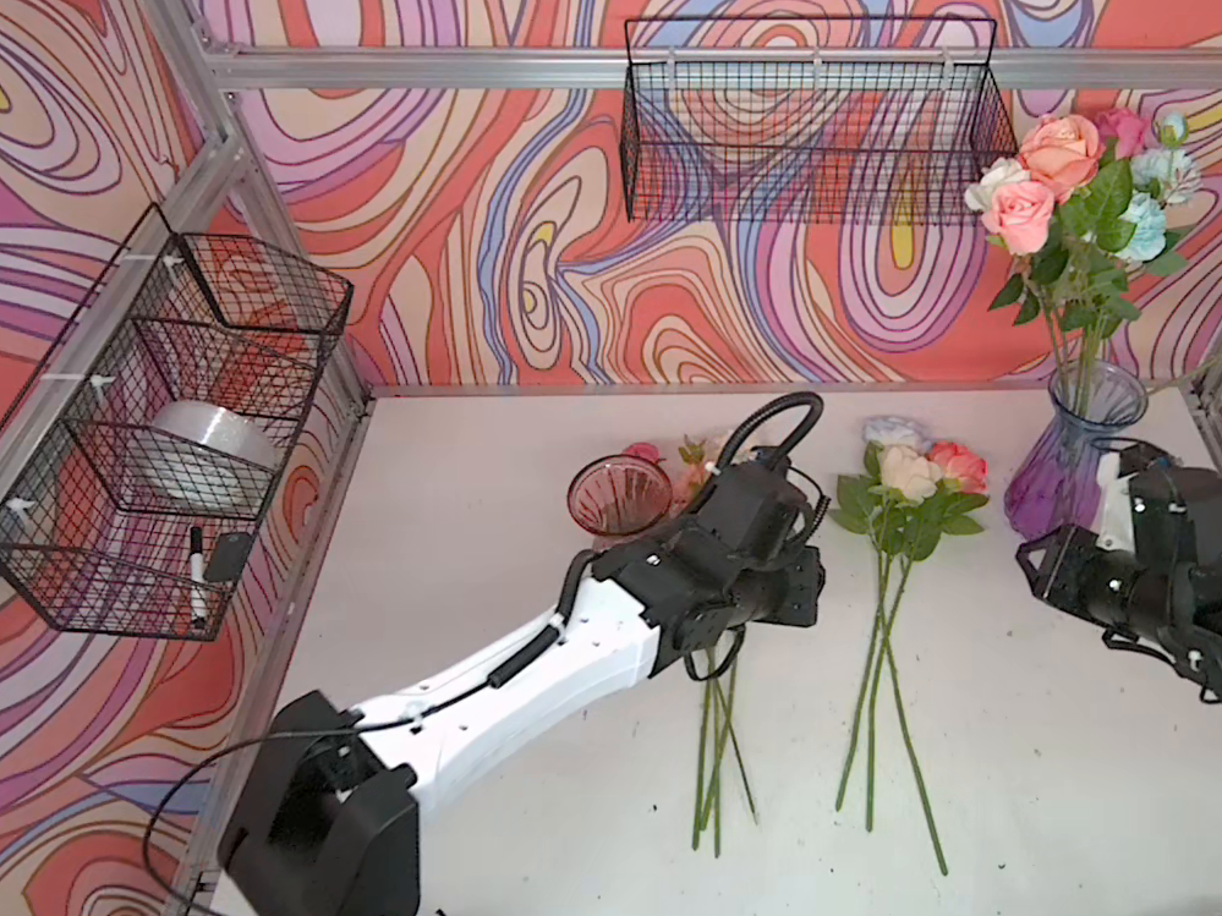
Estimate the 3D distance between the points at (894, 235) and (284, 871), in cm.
92.5
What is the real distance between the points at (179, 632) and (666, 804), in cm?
45.0
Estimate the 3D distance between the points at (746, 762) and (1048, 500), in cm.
44.9
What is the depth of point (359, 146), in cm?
99.8
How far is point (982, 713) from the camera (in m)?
0.938
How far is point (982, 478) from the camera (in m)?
1.105
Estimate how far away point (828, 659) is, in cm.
97.6
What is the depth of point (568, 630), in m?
0.536
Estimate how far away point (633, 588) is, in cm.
57.5
